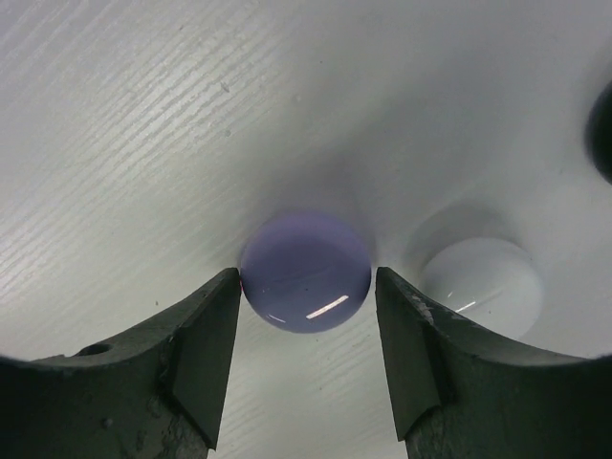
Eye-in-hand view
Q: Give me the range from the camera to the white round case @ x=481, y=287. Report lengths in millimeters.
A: Maybe 142 mm.
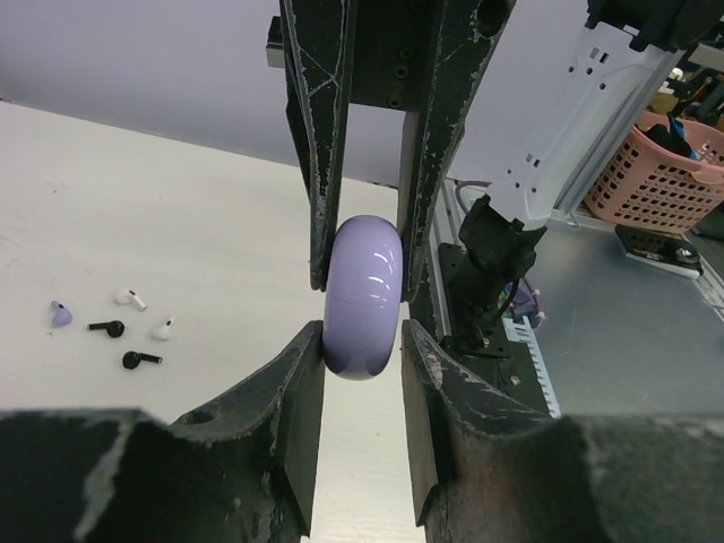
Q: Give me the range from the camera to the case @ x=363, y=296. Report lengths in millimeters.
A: Maybe 113 mm.
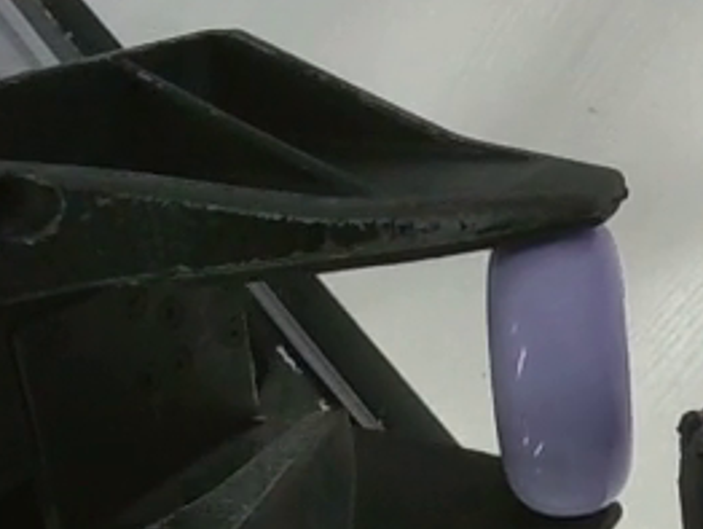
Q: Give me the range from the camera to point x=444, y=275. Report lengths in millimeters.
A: Maybe 449 mm.
